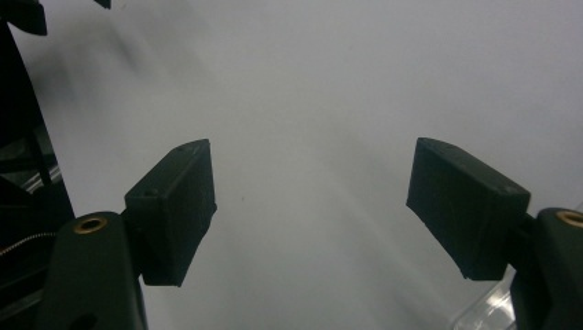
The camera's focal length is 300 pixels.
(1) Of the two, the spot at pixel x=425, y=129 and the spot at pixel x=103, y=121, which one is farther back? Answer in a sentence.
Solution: The farther one is the spot at pixel x=103, y=121.
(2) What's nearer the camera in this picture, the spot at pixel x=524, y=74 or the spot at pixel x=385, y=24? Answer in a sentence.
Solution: The spot at pixel x=524, y=74 sits closer.
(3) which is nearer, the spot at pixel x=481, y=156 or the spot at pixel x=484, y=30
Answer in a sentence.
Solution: It looks like the spot at pixel x=481, y=156 is nearer.
